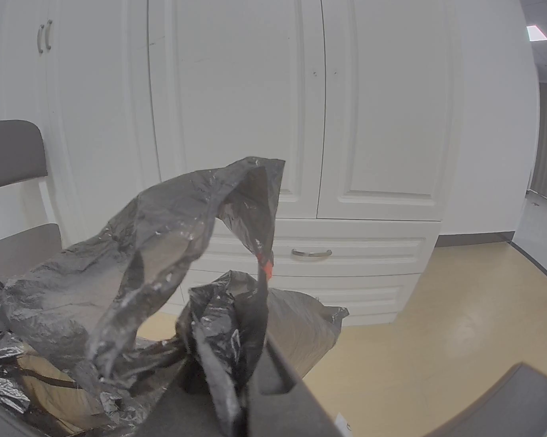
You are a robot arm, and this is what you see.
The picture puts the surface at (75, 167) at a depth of 17 inches.
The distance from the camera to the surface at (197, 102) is 15 inches.
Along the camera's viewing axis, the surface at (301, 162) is 18 inches out.
